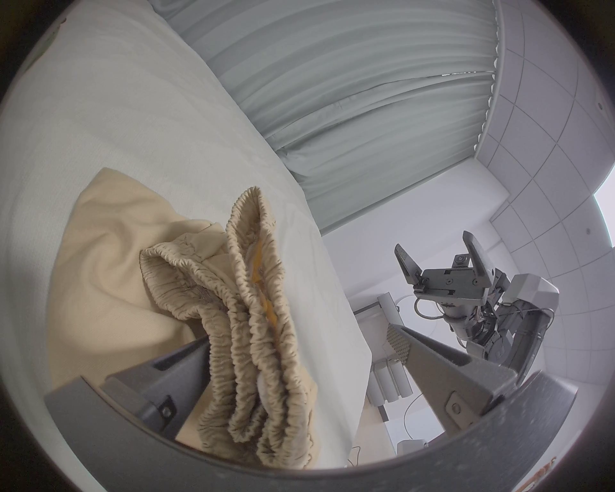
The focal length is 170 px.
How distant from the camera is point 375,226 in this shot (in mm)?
2008

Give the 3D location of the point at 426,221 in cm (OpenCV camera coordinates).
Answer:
(149.1, -32.2, 180.7)

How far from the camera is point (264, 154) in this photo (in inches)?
28.40

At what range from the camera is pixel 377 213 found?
6.595 ft

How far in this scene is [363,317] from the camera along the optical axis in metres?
2.169

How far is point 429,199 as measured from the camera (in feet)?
5.940

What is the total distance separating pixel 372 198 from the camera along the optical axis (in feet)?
6.097

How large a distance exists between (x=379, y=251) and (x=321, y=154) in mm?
1364

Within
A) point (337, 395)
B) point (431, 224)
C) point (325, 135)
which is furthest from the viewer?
point (431, 224)

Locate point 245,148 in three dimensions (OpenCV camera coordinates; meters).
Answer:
(-0.213, -0.341, 0.503)

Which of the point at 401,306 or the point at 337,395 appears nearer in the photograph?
the point at 337,395

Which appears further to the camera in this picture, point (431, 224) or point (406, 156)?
point (431, 224)

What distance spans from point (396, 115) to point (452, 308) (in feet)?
4.940

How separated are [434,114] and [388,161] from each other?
652 millimetres

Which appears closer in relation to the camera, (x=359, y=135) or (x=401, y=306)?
(x=359, y=135)

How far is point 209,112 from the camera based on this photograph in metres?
0.342

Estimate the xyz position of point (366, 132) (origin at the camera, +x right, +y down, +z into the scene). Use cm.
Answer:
(47.5, -91.3, 112.5)

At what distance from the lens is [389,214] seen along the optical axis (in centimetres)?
196.5

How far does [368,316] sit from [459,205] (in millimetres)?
1943

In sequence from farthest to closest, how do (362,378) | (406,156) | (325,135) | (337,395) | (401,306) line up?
(401,306), (406,156), (325,135), (362,378), (337,395)

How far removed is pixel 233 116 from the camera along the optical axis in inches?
21.77

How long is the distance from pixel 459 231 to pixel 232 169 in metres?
2.446

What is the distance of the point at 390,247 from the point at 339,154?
1294mm
